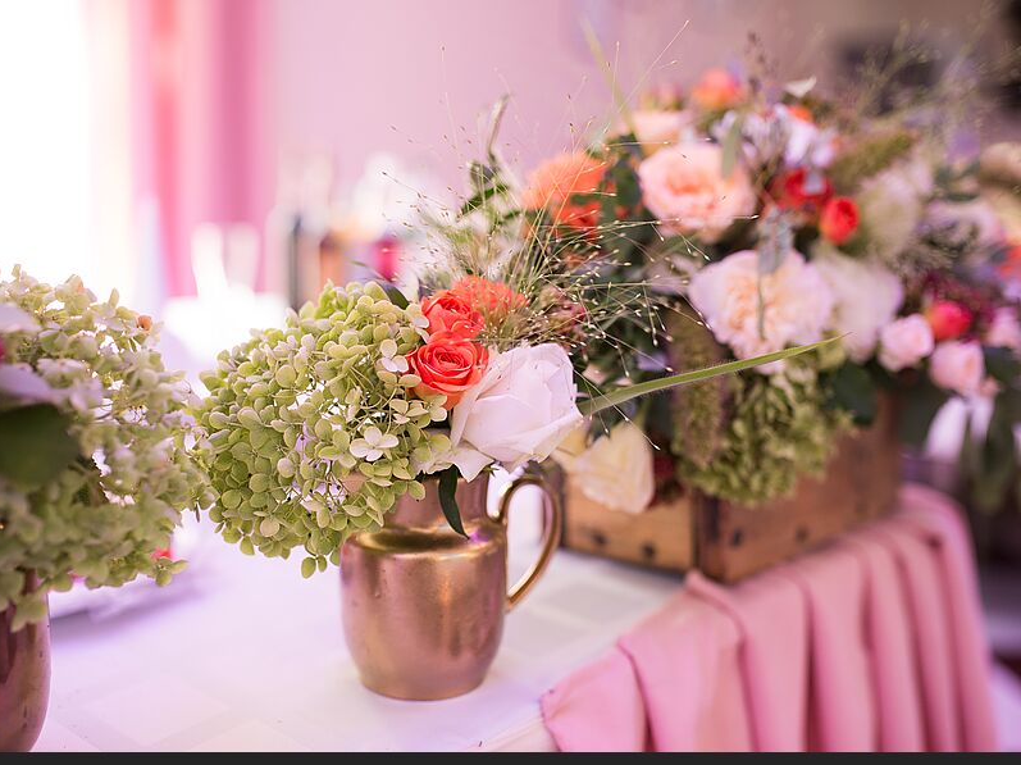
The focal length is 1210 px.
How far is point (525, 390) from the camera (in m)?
0.567
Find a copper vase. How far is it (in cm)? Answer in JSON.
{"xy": [434, 592], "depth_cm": 62.7}
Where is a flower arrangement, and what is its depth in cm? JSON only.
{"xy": [401, 395], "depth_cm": 58.0}
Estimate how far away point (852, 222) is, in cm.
75.7
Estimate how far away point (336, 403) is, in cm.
57.4
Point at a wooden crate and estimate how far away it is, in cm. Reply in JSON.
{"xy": [744, 526], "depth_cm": 80.9}
